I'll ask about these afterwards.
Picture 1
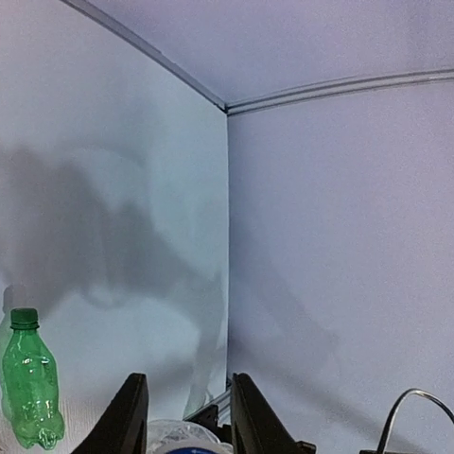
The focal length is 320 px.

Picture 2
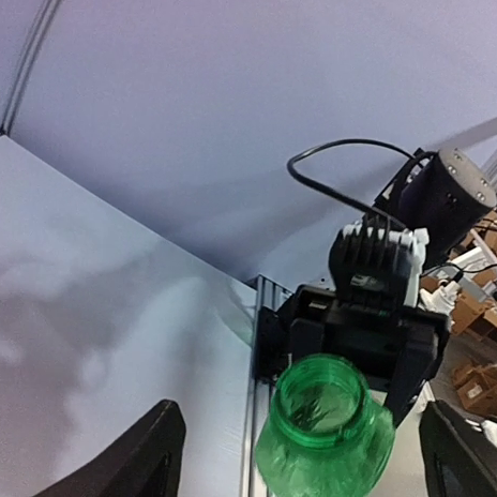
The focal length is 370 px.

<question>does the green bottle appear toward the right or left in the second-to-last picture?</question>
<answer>left</answer>
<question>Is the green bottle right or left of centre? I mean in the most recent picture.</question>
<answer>right</answer>
